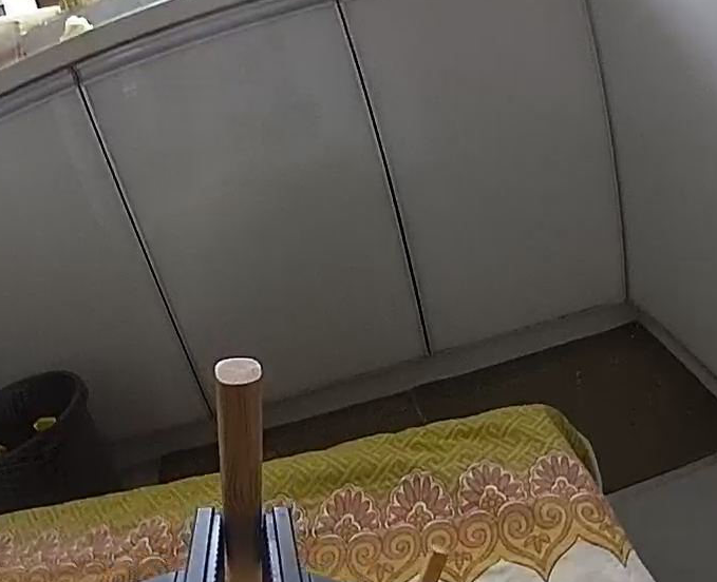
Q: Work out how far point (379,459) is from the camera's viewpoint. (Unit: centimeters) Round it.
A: 57cm
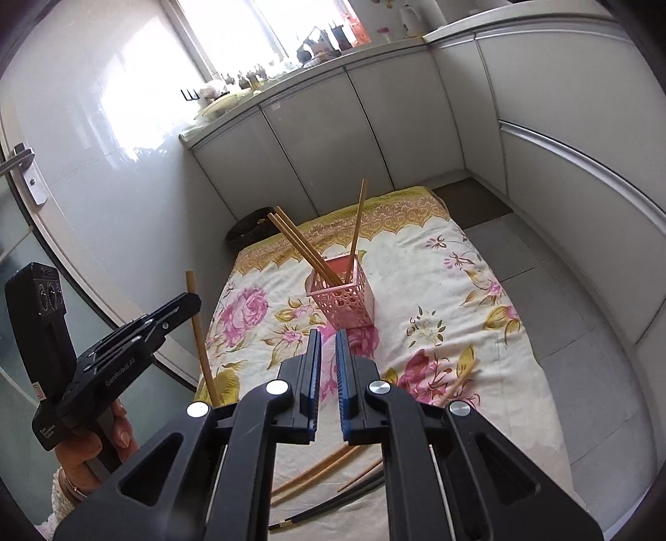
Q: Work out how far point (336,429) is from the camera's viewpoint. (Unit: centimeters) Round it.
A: 30cm
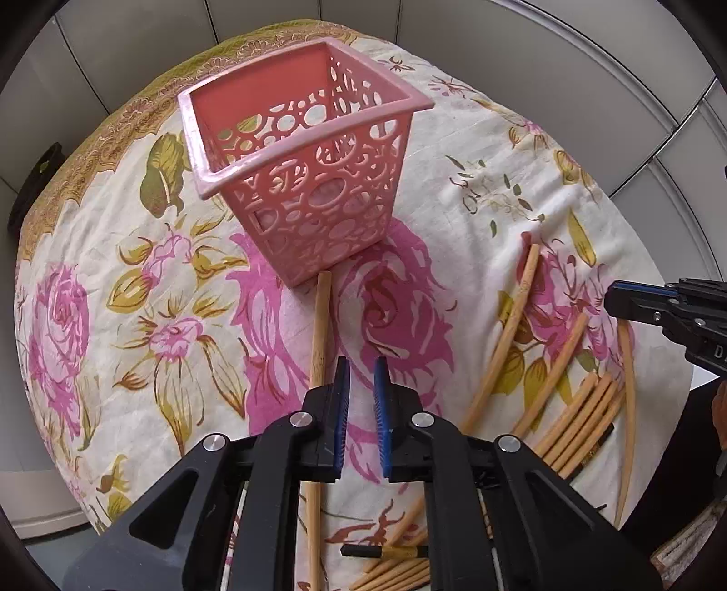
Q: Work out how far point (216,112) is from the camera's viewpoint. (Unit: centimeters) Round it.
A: 9cm
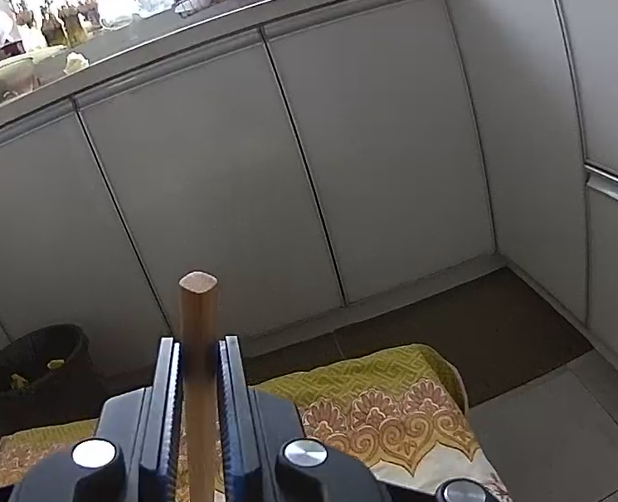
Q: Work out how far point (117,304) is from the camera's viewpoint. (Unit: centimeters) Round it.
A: 110cm
